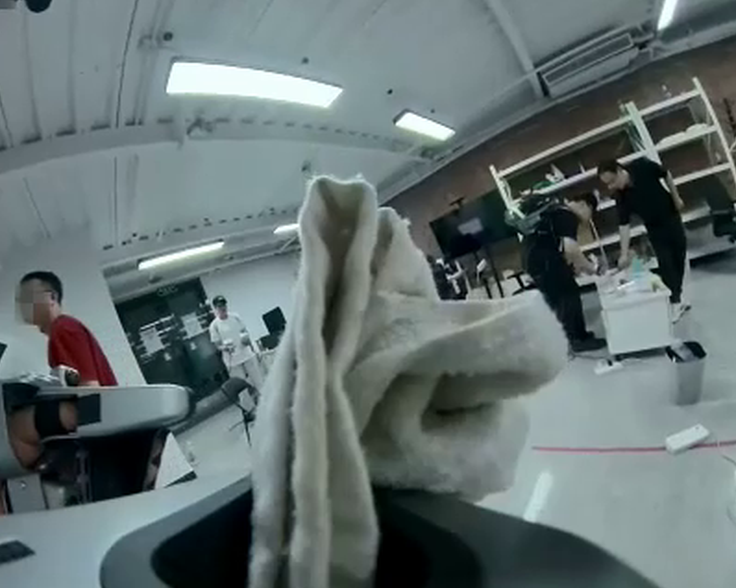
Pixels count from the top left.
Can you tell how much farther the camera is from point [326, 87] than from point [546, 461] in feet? It's 1.6 ft deeper.
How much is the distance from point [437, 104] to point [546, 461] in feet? 12.1 ft
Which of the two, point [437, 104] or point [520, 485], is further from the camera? That would be point [437, 104].
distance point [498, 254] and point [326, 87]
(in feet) Roughly 11.4 ft in a straight line.
